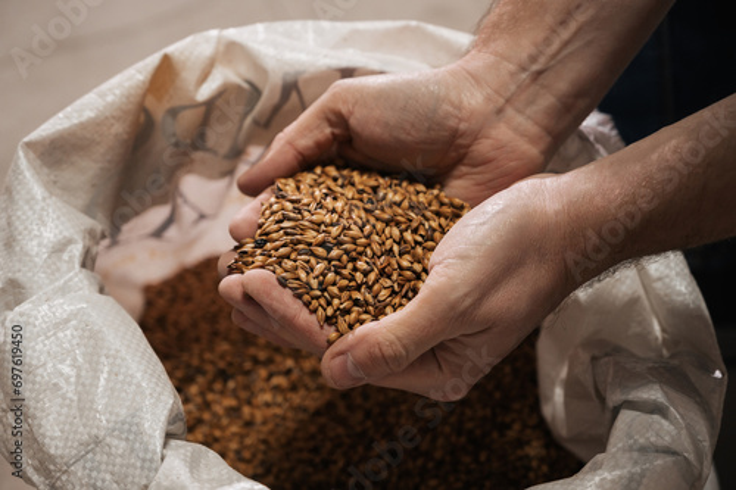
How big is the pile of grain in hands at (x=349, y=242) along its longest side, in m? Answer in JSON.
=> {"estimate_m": 0.140}
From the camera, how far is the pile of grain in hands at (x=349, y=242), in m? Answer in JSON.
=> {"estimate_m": 0.595}
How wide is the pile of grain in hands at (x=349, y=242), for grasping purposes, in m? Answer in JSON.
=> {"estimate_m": 0.092}
